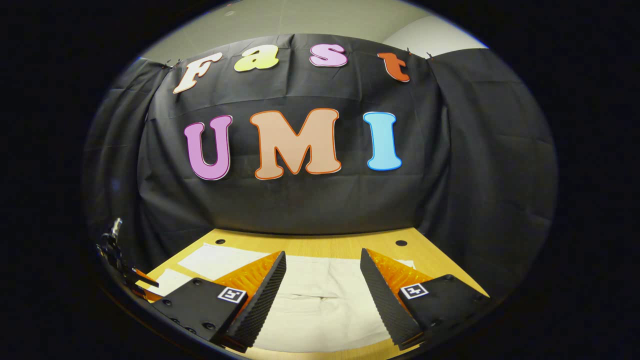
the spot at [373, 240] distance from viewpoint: 25.2 in
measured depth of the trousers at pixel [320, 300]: 12.1 in
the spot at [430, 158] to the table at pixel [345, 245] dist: 23.6 in
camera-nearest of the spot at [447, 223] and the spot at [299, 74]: The spot at [299, 74]
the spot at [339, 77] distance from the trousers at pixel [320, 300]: 34.5 in
